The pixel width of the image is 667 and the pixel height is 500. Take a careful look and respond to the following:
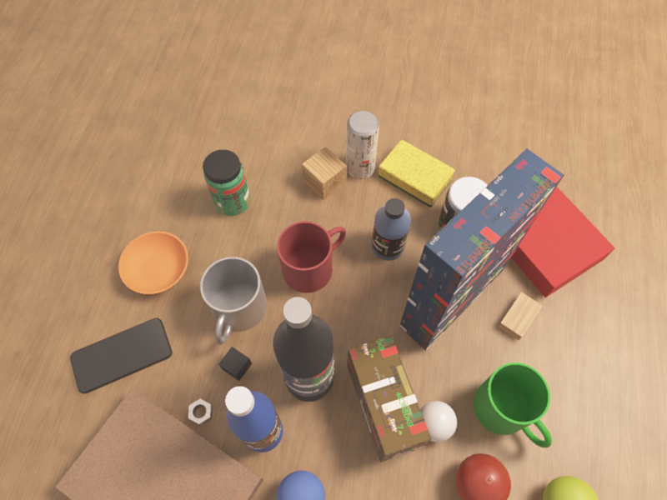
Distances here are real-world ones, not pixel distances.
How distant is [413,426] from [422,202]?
0.414 m

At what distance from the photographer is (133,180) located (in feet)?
3.411

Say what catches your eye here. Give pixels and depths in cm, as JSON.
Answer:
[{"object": "jar", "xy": [227, 182], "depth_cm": 91.0}, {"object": "box", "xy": [560, 246], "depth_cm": 92.5}]

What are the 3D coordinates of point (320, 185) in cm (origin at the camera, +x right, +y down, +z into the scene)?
(-2.2, -11.2, 98.1)

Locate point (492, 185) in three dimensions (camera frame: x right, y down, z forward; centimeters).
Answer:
(19.1, -7.8, 68.3)

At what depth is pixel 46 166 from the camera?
105.5 centimetres

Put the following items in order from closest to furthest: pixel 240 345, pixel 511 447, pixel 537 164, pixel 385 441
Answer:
pixel 537 164, pixel 385 441, pixel 511 447, pixel 240 345

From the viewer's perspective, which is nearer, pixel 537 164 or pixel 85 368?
pixel 537 164

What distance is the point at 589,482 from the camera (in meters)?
0.809

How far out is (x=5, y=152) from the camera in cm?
106.8

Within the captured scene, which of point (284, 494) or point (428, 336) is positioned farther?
point (428, 336)

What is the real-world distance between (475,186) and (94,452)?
0.696 m

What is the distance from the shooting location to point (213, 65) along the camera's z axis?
1162 mm

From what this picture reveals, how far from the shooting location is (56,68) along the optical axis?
3.807ft

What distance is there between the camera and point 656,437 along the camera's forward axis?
0.836 meters

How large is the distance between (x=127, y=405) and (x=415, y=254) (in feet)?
1.682

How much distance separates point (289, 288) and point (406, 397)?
0.916ft

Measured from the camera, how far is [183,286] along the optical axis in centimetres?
94.7
